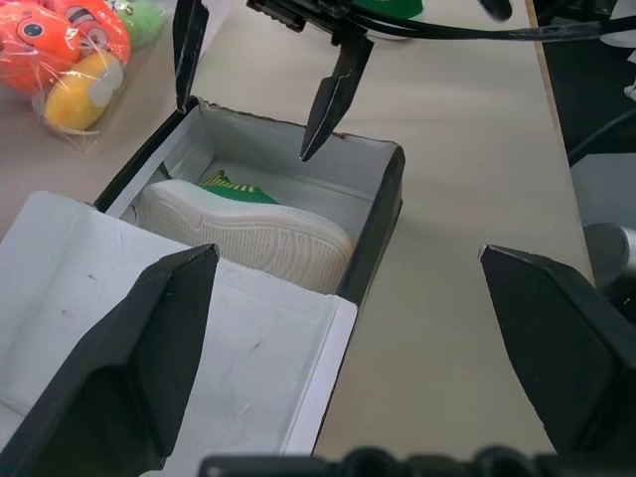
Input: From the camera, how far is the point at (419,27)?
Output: About 220 mm.
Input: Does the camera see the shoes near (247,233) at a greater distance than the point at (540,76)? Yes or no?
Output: No.
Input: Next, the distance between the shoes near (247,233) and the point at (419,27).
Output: About 155 mm.
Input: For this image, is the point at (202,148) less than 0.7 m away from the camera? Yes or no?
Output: Yes.
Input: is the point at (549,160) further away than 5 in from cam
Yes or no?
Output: Yes.
